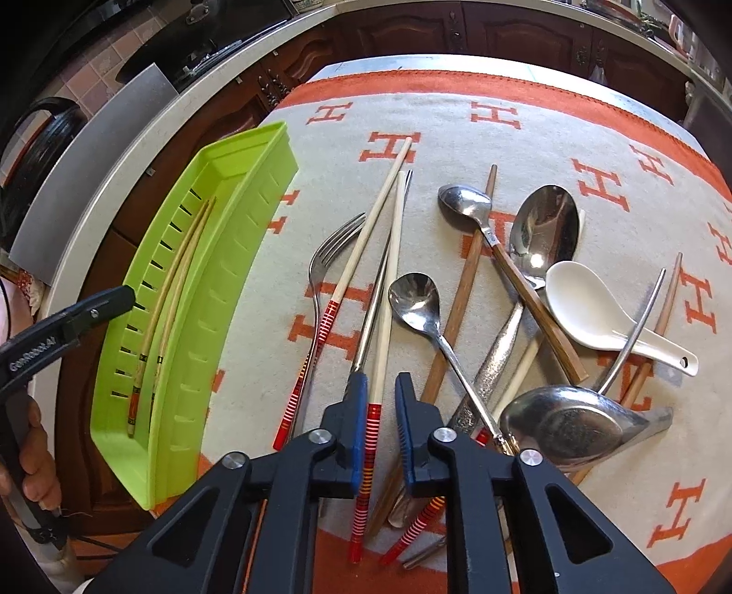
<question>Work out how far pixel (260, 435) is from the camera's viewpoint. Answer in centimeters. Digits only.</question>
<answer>14.3</answer>
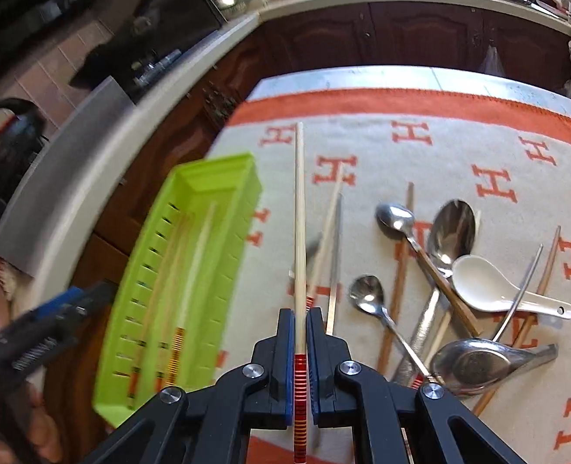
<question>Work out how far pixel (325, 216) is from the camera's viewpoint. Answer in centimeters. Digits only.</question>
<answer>25.6</answer>
